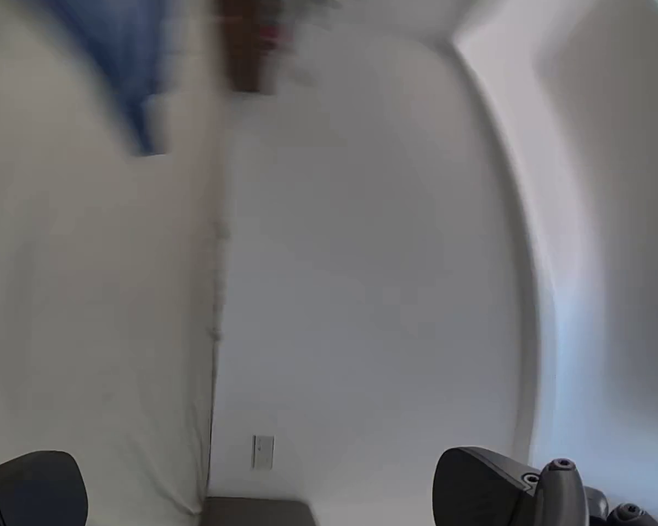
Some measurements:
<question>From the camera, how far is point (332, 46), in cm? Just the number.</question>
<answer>141.7</answer>
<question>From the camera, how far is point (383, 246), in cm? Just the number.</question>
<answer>110.8</answer>
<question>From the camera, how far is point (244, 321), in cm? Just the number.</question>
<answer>91.9</answer>
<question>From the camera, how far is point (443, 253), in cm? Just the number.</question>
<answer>115.7</answer>
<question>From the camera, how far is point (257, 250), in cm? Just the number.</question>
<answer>100.2</answer>
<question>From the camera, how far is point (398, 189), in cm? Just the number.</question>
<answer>120.3</answer>
